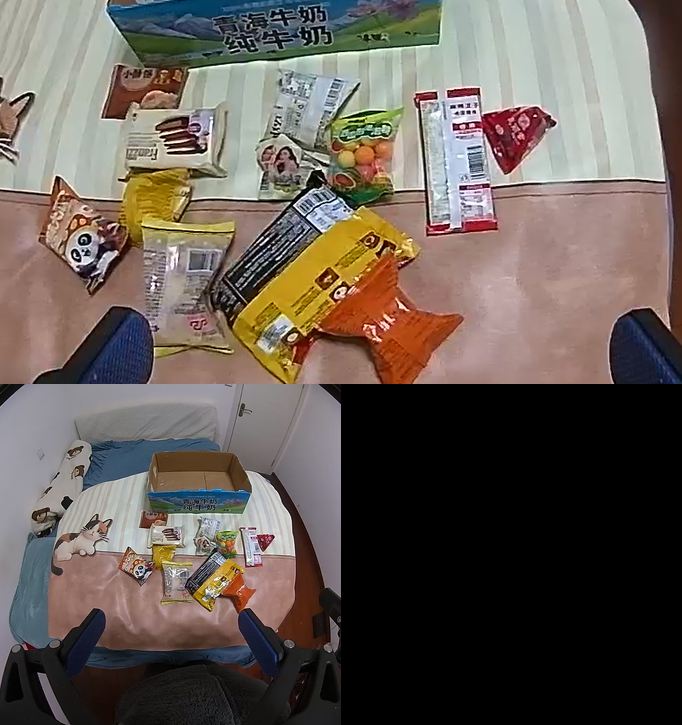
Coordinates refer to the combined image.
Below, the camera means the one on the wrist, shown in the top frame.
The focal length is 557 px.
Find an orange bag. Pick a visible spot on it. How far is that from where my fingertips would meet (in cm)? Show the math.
Where the fingertips would meet: at (382, 293), depth ≈ 12.9 cm
Orange bag: at (393, 325), depth ≈ 45.0 cm
Ahead = object depth − fingertip depth = 45.0 − 12.9 = 32.1 cm
Right of the fingertips ≈ 1.2 cm
Down from the fingertips ≈ 11.9 cm
Straight-line distance = √(ahead² + right² + down²) = √(32.1² + 1.2² + 11.9²) = 34.3 cm
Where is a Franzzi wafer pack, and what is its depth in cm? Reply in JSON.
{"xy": [176, 139], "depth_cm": 52.2}
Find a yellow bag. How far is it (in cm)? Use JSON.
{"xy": [320, 289], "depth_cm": 46.4}
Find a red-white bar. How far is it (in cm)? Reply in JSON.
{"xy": [456, 162], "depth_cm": 54.4}
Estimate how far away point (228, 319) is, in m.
0.456
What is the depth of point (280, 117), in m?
0.533
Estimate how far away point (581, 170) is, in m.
0.537
